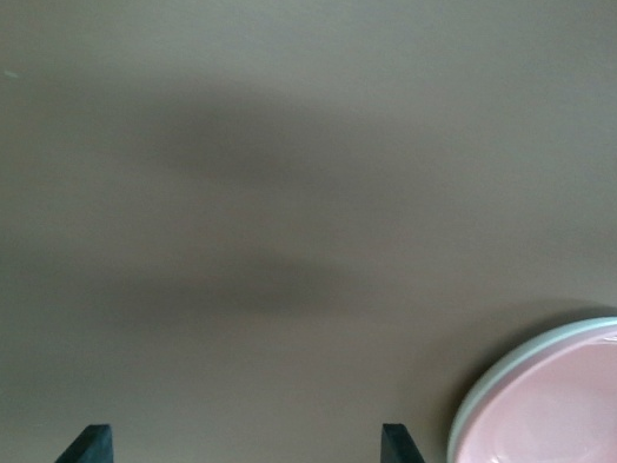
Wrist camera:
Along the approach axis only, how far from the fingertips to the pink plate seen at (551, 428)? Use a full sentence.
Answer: Looking down the gripper's axis, the fingertips are behind the pink plate seen at (551, 428) by 17.1 centimetres.
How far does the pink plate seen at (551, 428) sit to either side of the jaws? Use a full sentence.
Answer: The side-to-side move that centers the gripper on the pink plate seen at (551, 428) is 21.7 centimetres right.
